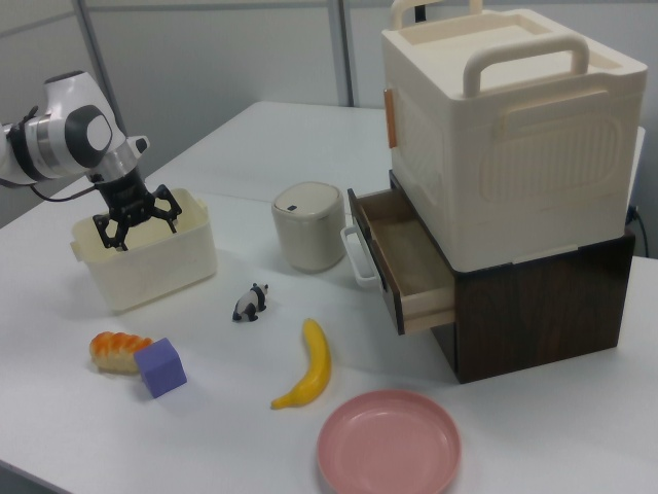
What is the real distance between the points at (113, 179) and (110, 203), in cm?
4.7
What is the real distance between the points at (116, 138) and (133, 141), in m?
0.052
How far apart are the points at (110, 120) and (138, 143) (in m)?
0.086
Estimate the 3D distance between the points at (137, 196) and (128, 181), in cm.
3.2
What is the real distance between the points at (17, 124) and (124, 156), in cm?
17.2
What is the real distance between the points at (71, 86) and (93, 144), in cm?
10.4
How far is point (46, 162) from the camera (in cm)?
94.0
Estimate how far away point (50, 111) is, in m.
0.947
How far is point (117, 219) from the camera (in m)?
1.128
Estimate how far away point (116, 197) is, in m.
1.087
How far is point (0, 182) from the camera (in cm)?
96.2
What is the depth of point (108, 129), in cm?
99.9
